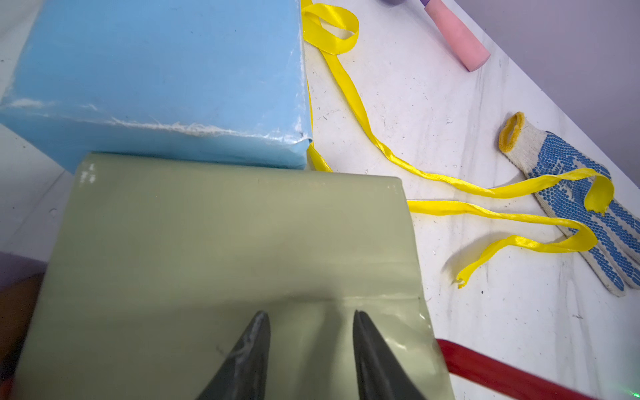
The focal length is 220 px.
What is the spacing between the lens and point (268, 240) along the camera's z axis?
0.111 metres

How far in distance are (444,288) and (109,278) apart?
0.228m

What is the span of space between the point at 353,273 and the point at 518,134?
28.5cm

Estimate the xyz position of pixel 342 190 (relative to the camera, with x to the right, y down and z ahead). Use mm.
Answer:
(16, -4, 129)

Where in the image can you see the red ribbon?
[492, 370]

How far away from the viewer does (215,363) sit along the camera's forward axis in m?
0.090

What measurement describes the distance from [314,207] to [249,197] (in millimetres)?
34

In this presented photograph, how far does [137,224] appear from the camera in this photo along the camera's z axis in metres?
0.101

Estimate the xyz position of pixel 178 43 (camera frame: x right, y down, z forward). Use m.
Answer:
(-0.070, -0.074, 0.115)

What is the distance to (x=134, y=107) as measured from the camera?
10.0cm

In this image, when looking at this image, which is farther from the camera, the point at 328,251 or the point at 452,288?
the point at 452,288

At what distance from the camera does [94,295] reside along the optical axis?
8.9 cm

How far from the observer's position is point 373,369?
71 millimetres

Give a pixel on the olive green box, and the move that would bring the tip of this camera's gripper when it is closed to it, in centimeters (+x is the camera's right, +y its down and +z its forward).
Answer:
(225, 242), offset (-4.2, -3.0, 1.1)

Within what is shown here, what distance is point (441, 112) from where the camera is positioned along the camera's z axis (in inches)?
10.49

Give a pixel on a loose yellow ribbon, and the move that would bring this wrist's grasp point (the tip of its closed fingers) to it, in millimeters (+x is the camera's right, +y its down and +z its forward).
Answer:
(361,112), offset (47, -130, 132)

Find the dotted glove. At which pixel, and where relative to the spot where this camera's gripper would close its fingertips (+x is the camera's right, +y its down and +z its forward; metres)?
(554, 153), offset (0.303, -0.102, 0.189)

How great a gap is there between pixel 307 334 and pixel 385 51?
0.299 meters

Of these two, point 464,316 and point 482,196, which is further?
point 482,196

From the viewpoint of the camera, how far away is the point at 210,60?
4.63 inches

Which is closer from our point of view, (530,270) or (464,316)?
(464,316)
